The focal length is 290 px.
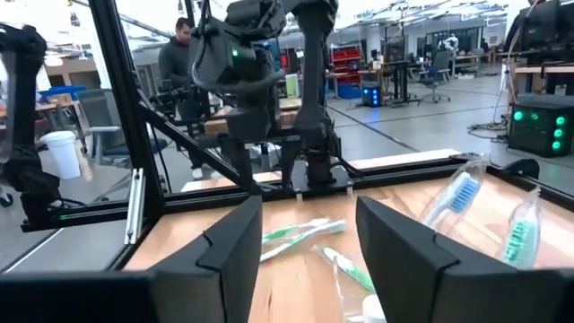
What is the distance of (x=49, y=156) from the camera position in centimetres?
340.8

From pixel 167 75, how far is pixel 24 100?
1.447 metres

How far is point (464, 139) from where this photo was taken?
3.570 m

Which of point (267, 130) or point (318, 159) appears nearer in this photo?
point (267, 130)

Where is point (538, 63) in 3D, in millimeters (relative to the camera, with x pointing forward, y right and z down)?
(3239, 2837, -1078)

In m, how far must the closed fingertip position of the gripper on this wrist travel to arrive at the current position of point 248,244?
0.037

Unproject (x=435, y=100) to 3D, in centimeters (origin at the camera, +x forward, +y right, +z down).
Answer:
(586.7, 303.1, -120.3)

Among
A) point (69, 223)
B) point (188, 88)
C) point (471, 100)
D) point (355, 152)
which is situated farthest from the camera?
point (471, 100)

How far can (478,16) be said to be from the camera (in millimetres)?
5258

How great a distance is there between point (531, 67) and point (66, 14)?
19.408 feet

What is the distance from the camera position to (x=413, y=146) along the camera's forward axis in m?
3.513

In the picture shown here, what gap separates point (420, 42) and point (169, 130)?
602.8cm

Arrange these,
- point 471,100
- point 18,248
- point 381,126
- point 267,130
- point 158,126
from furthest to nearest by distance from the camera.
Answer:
1. point 471,100
2. point 381,126
3. point 18,248
4. point 158,126
5. point 267,130

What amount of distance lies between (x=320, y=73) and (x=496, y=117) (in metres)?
4.706

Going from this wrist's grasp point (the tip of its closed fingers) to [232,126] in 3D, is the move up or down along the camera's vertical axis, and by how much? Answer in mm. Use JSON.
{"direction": "up", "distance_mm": 60}

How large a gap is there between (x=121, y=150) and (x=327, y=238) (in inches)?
112.82

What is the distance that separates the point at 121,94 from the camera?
546 millimetres

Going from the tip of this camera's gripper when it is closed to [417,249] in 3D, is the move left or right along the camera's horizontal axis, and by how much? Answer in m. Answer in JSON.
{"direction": "right", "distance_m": 0.020}

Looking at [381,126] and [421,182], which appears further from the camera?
[381,126]

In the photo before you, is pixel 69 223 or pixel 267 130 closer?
pixel 267 130

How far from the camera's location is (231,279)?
0.064 meters

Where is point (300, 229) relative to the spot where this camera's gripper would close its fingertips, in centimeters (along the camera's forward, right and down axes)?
(37.4, 1.3, 9.7)

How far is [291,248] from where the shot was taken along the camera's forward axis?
17.75 inches

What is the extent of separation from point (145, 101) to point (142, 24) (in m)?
3.943

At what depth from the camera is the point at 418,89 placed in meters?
6.111

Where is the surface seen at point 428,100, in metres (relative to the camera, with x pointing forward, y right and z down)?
(5.935, 2.917, -1.198)

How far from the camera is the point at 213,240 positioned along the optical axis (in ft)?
0.231
